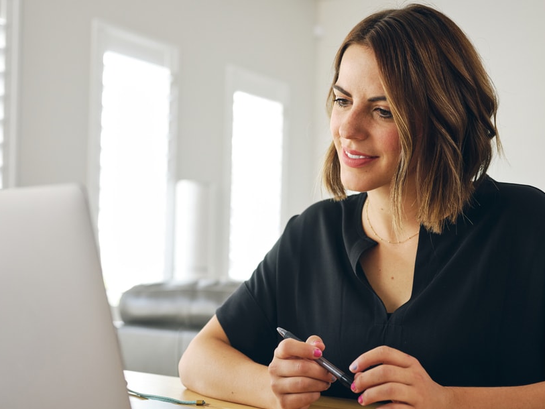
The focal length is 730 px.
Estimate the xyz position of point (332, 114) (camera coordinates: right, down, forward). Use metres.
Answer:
(0.11, -0.16, 1.29)

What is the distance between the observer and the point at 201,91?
540 centimetres

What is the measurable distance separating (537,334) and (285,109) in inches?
211

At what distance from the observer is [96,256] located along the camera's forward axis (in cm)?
62

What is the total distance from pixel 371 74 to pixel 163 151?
4008 mm

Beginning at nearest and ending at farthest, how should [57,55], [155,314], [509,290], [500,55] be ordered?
1. [509,290]
2. [155,314]
3. [57,55]
4. [500,55]

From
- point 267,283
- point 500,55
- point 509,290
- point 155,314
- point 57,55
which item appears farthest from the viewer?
point 500,55

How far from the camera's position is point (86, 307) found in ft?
2.10

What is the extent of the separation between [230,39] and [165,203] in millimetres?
1476

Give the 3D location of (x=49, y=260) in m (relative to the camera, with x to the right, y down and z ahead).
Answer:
(-0.20, 0.05, 0.66)

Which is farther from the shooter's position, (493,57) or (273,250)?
(493,57)

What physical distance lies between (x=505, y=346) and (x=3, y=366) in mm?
700

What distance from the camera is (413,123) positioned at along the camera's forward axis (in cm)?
113

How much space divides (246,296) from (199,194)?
3.63 m

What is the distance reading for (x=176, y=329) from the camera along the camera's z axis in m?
2.25

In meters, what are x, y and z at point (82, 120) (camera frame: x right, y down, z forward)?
(-1.15, -0.51, 4.46)

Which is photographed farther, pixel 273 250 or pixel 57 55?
pixel 57 55

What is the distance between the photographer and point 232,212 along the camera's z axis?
18.8 feet

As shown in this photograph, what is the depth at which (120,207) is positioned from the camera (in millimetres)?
4699

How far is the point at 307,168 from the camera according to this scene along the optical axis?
6586 millimetres

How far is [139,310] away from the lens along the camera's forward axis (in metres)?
2.36

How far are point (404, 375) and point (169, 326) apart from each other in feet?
5.02

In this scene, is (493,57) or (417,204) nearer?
(417,204)
